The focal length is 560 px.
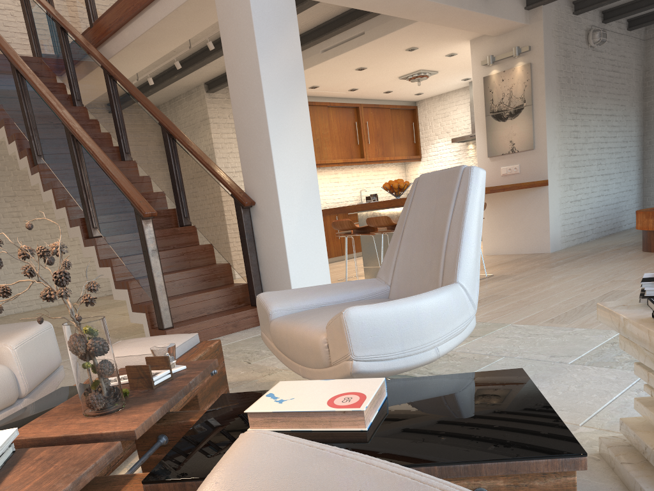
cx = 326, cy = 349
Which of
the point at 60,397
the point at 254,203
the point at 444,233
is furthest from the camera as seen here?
the point at 254,203

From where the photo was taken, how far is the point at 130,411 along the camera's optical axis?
163 centimetres

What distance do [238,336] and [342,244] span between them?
5871 millimetres

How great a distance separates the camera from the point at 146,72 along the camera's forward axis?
25.0 ft

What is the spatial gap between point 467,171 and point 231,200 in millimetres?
2819

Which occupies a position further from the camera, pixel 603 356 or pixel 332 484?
pixel 603 356

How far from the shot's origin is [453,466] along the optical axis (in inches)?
45.2

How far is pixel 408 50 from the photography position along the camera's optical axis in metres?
7.35

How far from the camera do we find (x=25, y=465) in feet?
4.33

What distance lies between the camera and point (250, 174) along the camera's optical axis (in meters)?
4.63

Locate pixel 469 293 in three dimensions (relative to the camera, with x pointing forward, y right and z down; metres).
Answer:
(2.38, 0.61, -0.24)

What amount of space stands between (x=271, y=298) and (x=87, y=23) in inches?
228

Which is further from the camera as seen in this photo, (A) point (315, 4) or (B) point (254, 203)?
(A) point (315, 4)

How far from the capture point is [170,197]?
5569 mm

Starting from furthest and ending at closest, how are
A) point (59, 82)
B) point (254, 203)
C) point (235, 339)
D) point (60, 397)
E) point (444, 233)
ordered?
point (59, 82), point (254, 203), point (235, 339), point (444, 233), point (60, 397)

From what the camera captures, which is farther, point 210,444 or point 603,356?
point 603,356

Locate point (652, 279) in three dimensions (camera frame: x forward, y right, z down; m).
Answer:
(1.60, 0.94, -0.20)

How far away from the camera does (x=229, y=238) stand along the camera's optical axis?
4.98m

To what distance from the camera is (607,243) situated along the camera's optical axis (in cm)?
744

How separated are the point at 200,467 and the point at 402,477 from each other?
67cm

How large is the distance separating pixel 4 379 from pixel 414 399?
196cm

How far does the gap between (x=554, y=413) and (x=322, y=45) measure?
24.1 ft

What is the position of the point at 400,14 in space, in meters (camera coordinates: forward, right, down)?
(5.73, 0.76, -3.44)
